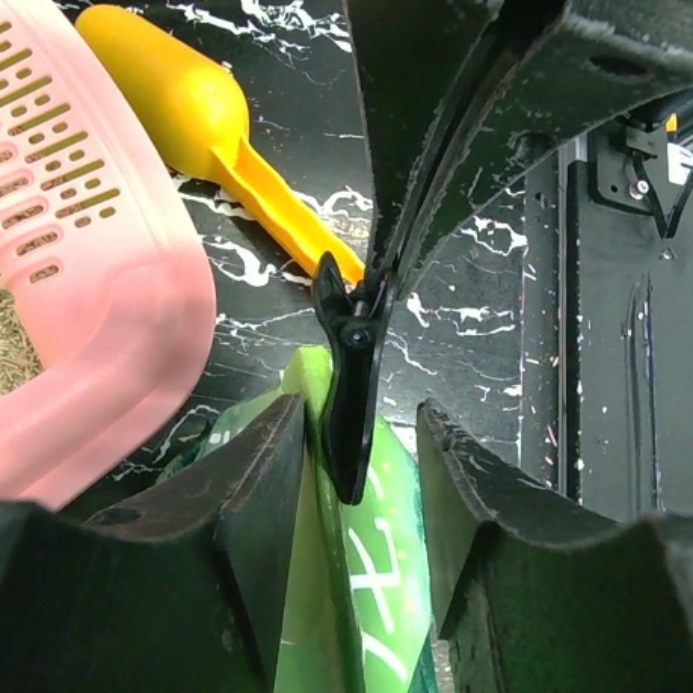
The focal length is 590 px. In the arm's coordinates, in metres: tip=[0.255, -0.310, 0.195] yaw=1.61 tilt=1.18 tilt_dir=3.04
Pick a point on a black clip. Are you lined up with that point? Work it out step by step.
Black clip: pixel (355, 316)
Where the gripper would land if it went straight down: (358, 412)
Gap right in the picture: about 0.001 m
Gap up in the picture: about 0.028 m
Picture right, in the arm's axes = (cos(yaw), sin(yaw)) = (cos(1.61), sin(1.61)) = (-0.039, 0.999)
Picture up, in the arm's axes = (-sin(yaw), cos(yaw)) = (-0.999, -0.039)
Move = gap right * picture right + gap up * picture up = 0.001 * (-0.039, 0.999) + 0.028 * (-0.999, -0.039) = (-0.028, 0.000) m
Goal = tip + move = (0.255, -0.310) + (-0.028, 0.000) = (0.227, -0.310) m
Length of the move = sqrt((-0.028)^2 + 0.000^2) = 0.028 m
Lined up (within 0.02 m)? 0.028 >= 0.02, so no
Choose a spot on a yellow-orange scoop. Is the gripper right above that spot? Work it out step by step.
Yellow-orange scoop: pixel (187, 100)
Where the gripper would land if it went straight down: (358, 412)
Gap right in the picture: about -0.053 m
Gap up in the picture: about 0.178 m
Picture right, in the arm's axes = (cos(yaw), sin(yaw)) = (cos(1.61), sin(1.61)) = (-0.039, 0.999)
Picture up, in the arm's axes = (-sin(yaw), cos(yaw)) = (-0.999, -0.039)
Move = gap right * picture right + gap up * picture up = -0.053 * (-0.039, 0.999) + 0.178 * (-0.999, -0.039) = (-0.176, -0.060) m
Goal = tip + move = (0.255, -0.310) + (-0.176, -0.060) = (0.079, -0.370) m
Length of the move = sqrt((-0.176)^2 + (-0.060)^2) = 0.186 m
Lined up (within 0.02 m)? 0.186 >= 0.02, so no
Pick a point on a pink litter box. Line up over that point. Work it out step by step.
Pink litter box: pixel (12, 112)
Where the gripper would land if it went straight down: (358, 412)
Gap right in the picture: about -0.115 m
Gap up in the picture: about 0.122 m
Picture right, in the arm's axes = (cos(yaw), sin(yaw)) = (cos(1.61), sin(1.61)) = (-0.039, 0.999)
Picture up, in the arm's axes = (-sin(yaw), cos(yaw)) = (-0.999, -0.039)
Move = gap right * picture right + gap up * picture up = -0.115 * (-0.039, 0.999) + 0.122 * (-0.999, -0.039) = (-0.117, -0.120) m
Goal = tip + move = (0.255, -0.310) + (-0.117, -0.120) = (0.138, -0.430) m
Length of the move = sqrt((-0.117)^2 + (-0.120)^2) = 0.168 m
Already lined up (within 0.02 m)? 0.168 >= 0.02, so no
